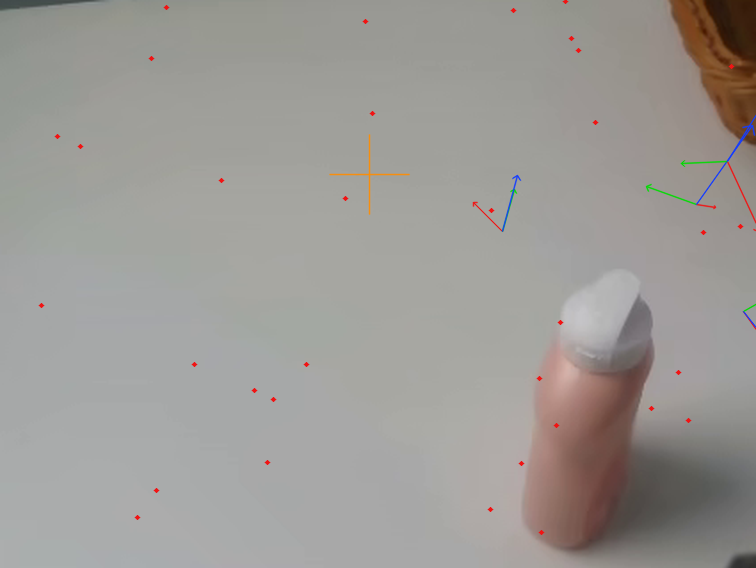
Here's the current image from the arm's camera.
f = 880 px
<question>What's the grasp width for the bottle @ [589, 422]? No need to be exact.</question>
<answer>About 0.04 m.</answer>
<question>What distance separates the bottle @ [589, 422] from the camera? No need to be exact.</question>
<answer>About 0.31 m.</answer>
